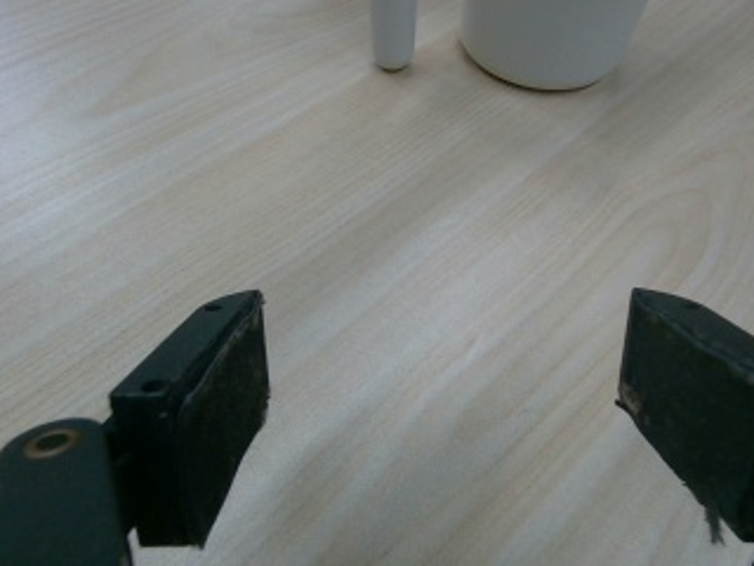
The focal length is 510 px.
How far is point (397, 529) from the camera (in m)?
0.12
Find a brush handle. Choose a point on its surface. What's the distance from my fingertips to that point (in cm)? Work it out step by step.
Where the fingertips would meet: at (449, 317), depth: about 11.4 cm
Brush handle: at (392, 43), depth: about 20.2 cm
Ahead = object depth - fingertip depth = 20.2 - 11.4 = 8.8 cm
Right of the fingertips: about -1.5 cm
Down from the fingertips: about -10.2 cm
Total distance = sqrt(ahead^2 + right^2 + down^2) = sqrt(8.8^2 + (-1.5)^2 + (-10.2)^2) = 13.6 cm
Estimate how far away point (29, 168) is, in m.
0.17
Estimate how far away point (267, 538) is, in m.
0.12
